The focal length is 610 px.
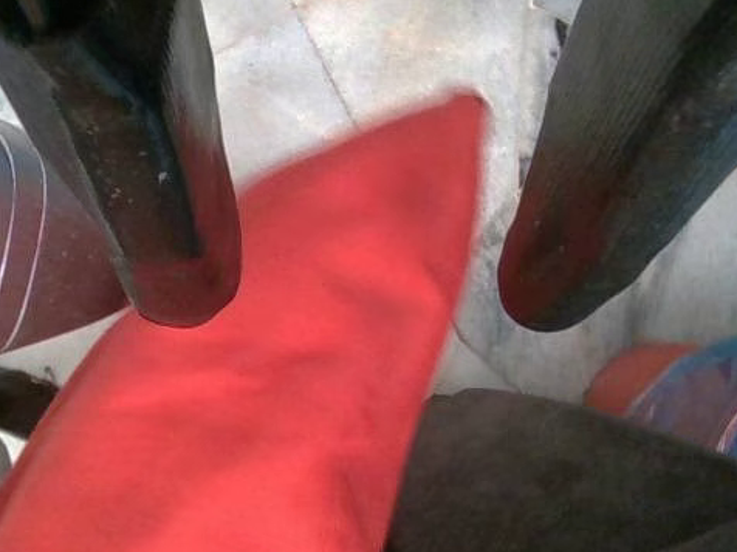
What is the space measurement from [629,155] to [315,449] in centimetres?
10.8

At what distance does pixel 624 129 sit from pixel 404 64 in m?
0.675

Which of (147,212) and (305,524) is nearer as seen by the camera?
(147,212)

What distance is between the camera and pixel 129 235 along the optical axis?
6.7cm

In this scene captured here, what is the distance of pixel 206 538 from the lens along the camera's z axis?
132mm

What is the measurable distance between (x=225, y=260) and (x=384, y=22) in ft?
2.198

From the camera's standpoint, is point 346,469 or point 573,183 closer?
point 573,183

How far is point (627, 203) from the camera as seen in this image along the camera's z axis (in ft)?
0.224

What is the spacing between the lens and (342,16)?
2.253 feet

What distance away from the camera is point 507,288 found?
0.337ft

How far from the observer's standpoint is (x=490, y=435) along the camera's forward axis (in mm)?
526

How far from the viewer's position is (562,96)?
0.088 metres

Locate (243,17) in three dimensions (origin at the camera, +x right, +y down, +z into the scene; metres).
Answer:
(-0.136, -0.280, 0.667)

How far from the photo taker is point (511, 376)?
768 mm

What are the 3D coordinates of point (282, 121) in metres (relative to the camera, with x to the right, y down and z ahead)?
(-0.096, -0.171, 0.681)

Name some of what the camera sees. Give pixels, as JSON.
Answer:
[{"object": "pillow", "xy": [229, 461]}]

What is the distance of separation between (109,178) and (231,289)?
3.8 cm

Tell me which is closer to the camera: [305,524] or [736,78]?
[736,78]
